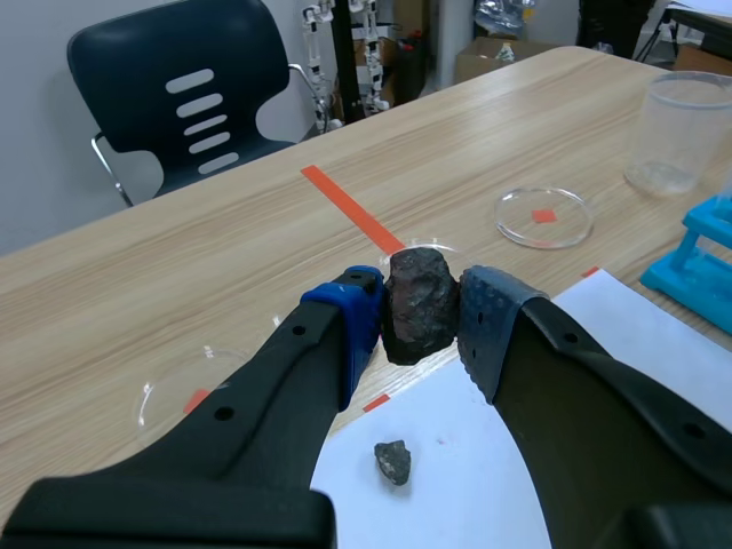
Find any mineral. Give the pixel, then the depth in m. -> (420, 304), 0.141 m
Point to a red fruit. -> not found
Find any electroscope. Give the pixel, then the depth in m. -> electroscope not found
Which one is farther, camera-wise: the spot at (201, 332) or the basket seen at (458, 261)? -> not in the image
